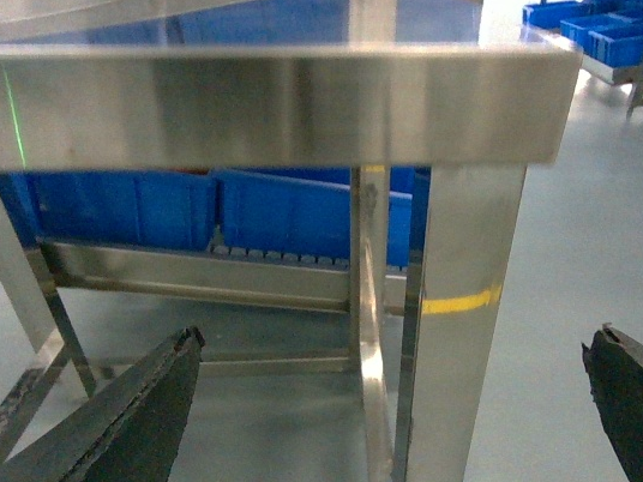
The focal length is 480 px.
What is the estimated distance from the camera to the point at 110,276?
3.170 ft

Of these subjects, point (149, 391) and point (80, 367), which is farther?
point (80, 367)

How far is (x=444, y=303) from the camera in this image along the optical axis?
22.3 centimetres

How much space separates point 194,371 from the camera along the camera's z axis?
0.105 m

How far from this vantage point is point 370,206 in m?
0.763

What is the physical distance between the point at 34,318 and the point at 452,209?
956mm

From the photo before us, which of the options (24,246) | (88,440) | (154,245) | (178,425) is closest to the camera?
(88,440)

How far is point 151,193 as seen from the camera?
2.985 feet

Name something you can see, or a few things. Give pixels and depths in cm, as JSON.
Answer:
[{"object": "desk leg", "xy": [460, 331], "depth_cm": 23.0}]

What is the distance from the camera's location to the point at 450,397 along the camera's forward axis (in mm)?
250

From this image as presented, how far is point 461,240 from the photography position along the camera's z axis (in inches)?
8.14

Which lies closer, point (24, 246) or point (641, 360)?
point (641, 360)

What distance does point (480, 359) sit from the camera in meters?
0.238

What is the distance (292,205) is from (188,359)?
0.843 metres

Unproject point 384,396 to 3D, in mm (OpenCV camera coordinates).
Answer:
(105, 260, 801)

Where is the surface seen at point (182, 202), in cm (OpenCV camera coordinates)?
(-26.0, -7.3, 92.0)

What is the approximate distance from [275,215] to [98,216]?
0.335 meters

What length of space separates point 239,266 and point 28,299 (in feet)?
1.170
